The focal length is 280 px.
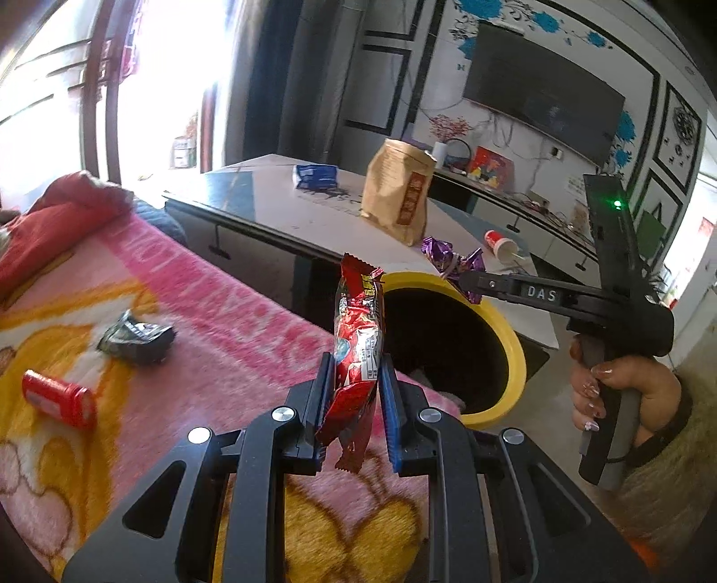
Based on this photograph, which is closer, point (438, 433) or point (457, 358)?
point (438, 433)

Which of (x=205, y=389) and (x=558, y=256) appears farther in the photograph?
(x=558, y=256)

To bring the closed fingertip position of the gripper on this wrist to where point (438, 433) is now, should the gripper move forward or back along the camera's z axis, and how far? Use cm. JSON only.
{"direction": "back", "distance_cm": 6.0}

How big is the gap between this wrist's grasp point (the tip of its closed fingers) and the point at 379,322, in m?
0.024

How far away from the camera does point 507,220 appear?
1624mm

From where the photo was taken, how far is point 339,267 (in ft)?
2.058

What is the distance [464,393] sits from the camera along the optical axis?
43.5 centimetres

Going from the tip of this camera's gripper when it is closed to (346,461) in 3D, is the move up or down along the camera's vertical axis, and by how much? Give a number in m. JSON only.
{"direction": "down", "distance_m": 0.032}

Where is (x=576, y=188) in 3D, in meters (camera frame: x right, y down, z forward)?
(1.729, -0.834, 1.534)

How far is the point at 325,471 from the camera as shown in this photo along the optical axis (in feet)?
0.505

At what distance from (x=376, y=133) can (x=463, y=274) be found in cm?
223.0

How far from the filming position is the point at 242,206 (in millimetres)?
728

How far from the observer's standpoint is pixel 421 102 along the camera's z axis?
1.747m

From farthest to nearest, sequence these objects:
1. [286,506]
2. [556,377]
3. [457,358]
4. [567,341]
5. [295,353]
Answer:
[567,341] → [556,377] → [457,358] → [295,353] → [286,506]

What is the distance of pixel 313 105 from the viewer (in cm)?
171.6

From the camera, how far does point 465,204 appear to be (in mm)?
1694

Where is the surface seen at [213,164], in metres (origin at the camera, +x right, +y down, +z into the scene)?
(-0.989, -0.894, 1.556)

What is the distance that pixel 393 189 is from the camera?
0.657 m

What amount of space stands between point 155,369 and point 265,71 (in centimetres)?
187.8

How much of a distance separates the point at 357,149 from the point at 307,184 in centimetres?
153.0

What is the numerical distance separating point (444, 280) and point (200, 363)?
0.389 m

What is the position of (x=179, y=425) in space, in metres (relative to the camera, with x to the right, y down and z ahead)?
(-0.126, 0.093, 0.149)

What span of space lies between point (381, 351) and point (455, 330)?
15.24 inches

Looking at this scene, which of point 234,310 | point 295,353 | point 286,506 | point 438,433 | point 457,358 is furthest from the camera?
point 457,358

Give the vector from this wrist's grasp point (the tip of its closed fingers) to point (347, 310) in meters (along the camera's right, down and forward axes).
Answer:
(-0.005, -0.027, 0.008)

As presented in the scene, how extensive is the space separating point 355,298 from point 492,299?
1.863 feet

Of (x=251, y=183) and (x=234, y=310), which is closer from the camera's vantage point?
(x=234, y=310)
